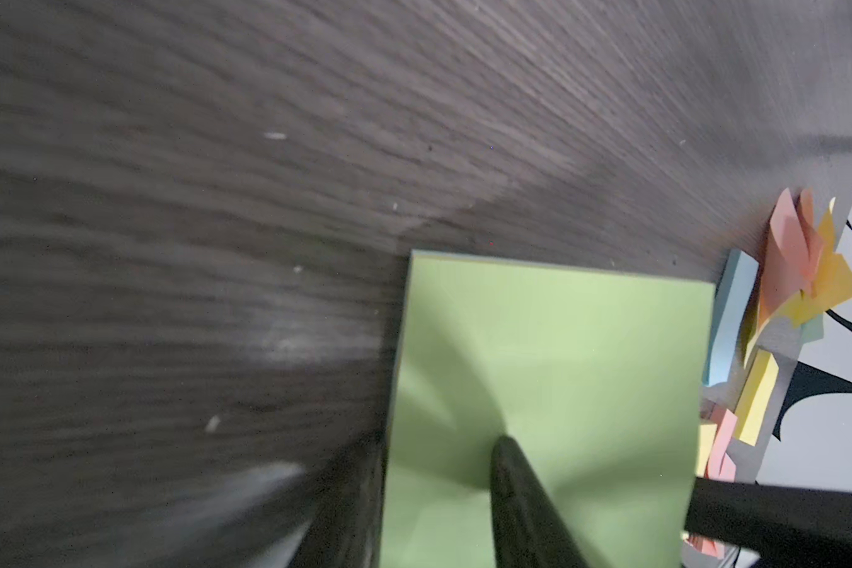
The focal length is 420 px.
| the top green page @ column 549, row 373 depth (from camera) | 3.7 inches |
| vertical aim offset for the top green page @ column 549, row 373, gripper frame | 0.7 inches up |
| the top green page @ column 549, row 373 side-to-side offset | 1.1 inches to the right |
